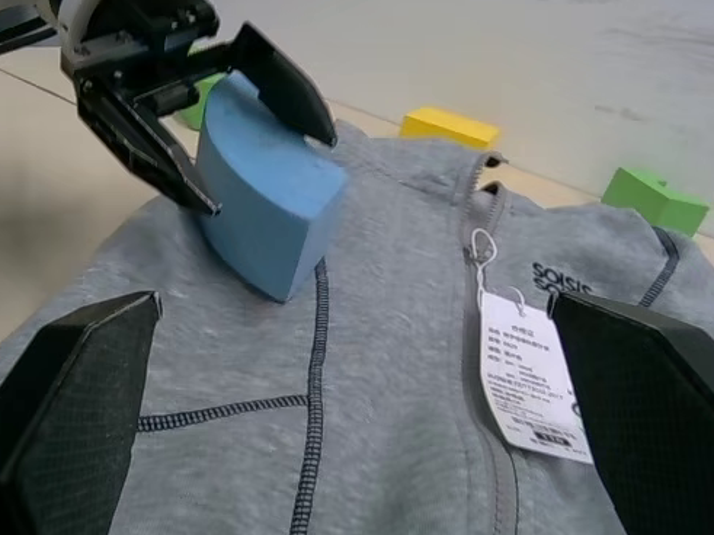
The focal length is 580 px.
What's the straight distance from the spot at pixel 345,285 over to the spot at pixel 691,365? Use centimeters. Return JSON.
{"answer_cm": 21}
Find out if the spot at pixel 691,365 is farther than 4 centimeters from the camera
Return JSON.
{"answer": true}
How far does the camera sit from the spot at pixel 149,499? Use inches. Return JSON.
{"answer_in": 6}
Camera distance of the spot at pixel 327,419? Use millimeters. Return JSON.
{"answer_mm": 200}
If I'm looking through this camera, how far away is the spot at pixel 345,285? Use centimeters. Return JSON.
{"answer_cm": 28}
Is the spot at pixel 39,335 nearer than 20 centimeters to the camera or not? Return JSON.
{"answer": true}
